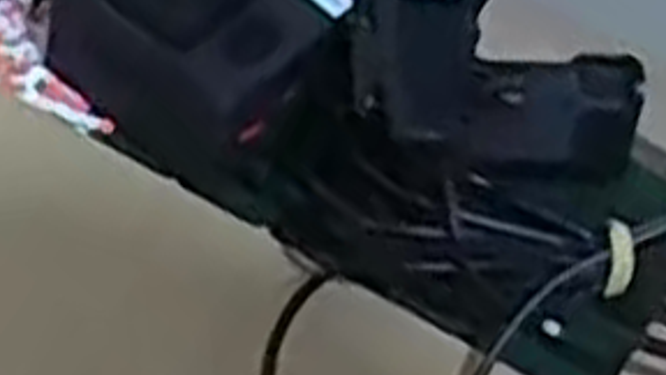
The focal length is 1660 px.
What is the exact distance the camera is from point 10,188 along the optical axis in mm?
531

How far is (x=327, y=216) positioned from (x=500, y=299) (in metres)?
0.057

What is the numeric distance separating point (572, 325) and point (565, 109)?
68mm

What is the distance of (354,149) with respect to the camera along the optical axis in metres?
0.495

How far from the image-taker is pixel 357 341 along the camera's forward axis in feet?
1.609

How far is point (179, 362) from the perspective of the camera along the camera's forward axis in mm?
537

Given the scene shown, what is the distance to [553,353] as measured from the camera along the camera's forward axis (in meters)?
0.509

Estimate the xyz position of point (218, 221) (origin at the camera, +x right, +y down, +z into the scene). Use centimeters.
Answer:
(-3.5, 1.0, 51.2)

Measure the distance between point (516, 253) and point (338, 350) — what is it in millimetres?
59

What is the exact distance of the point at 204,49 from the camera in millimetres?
500

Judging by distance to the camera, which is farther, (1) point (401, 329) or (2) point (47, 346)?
(2) point (47, 346)

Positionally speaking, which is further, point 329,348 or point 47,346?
point 47,346

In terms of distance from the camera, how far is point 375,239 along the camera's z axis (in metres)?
0.495

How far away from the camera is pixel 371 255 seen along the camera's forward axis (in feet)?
1.639

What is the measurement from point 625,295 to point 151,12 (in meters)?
0.165

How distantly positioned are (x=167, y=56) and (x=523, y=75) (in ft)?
0.365

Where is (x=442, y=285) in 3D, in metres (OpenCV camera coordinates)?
(0.032, 0.029, 0.494)

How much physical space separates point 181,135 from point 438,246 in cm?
9.2

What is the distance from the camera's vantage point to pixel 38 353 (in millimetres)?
551

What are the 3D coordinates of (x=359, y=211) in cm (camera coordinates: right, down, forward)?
(0.8, 0.7, 49.6)
